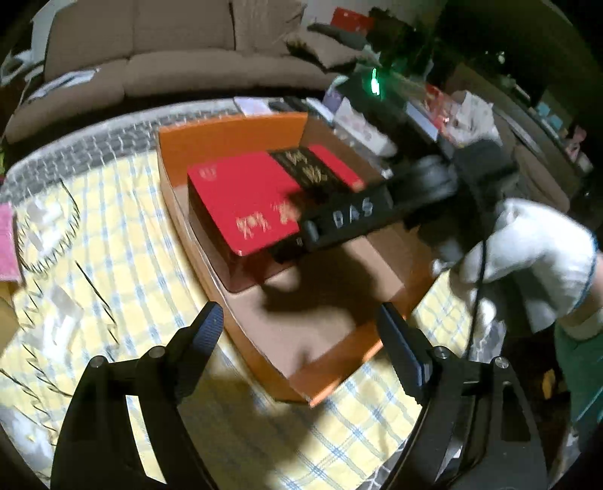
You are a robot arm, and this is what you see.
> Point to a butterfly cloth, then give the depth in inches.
I can't see the butterfly cloth here.
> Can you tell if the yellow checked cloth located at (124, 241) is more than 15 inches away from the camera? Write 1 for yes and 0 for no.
0
